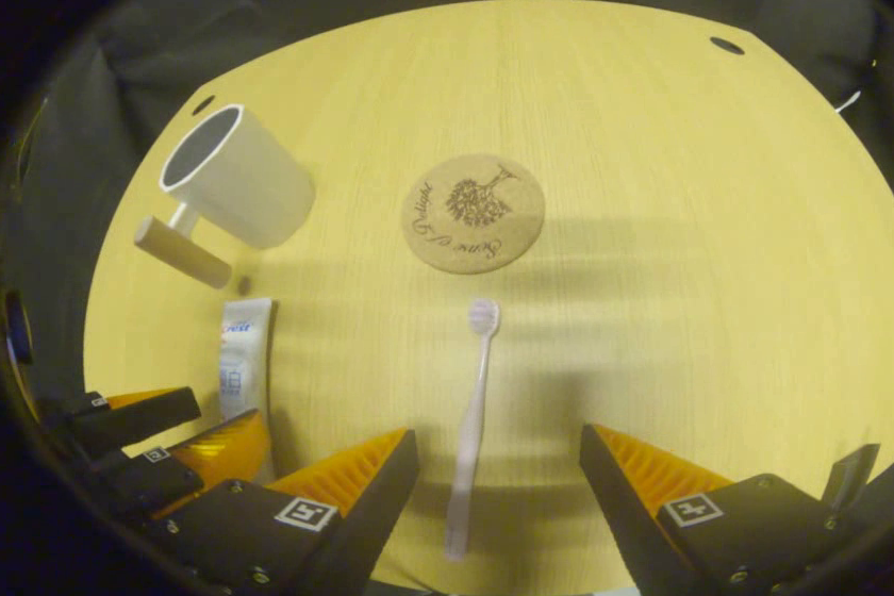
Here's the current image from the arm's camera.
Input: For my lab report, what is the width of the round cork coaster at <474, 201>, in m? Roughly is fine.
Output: 0.09
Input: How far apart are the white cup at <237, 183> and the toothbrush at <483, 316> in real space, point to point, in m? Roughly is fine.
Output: 0.18
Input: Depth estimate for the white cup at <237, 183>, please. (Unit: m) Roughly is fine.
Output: 0.16
